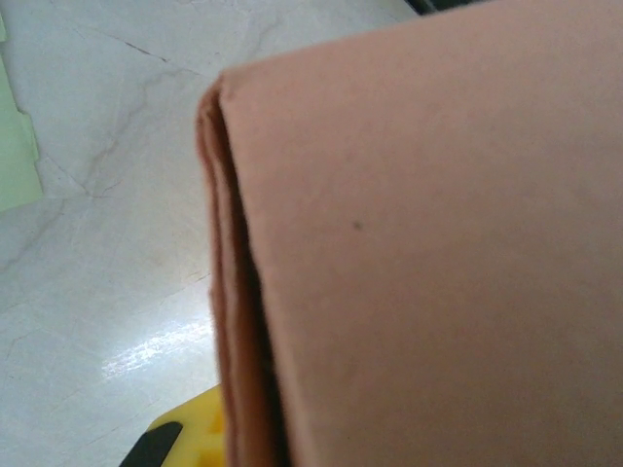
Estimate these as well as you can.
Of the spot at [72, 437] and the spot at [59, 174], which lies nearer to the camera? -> spot at [59, 174]
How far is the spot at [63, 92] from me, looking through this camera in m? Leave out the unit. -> 0.158
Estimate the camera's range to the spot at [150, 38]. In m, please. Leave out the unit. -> 0.166
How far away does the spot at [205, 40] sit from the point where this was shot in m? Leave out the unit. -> 0.176
